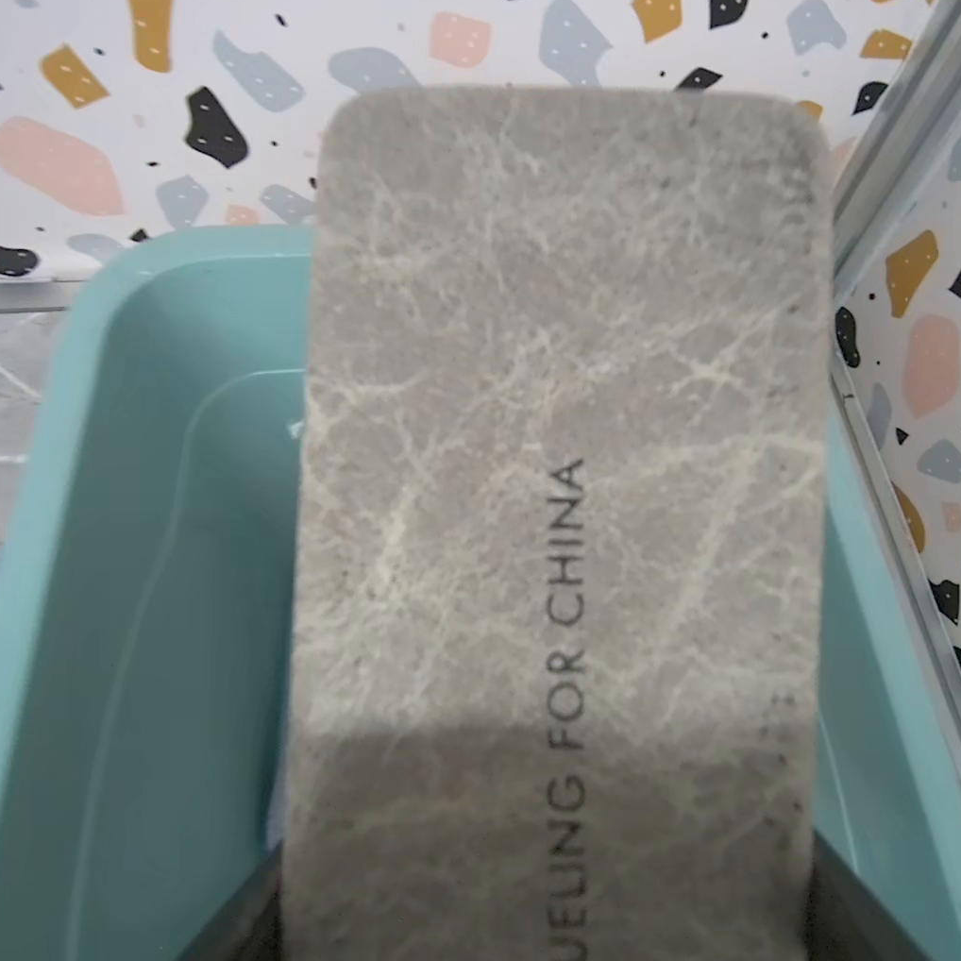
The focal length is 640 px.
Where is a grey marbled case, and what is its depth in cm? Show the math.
Position in the image: (558, 425)
Edges: (296, 572), (820, 590)
Apparent span = sqrt((820 - 296)^2 + (590 - 572)^2) = 524 px
Actual span: about 6.0 cm
Distance = focal length * actual span / apparent span = 640 * 6.0 / 524 = 7.3 cm
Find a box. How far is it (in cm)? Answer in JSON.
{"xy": [49, 620], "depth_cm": 14.9}
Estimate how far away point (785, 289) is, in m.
0.076
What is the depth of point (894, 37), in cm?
34.5
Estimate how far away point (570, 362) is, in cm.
7.3
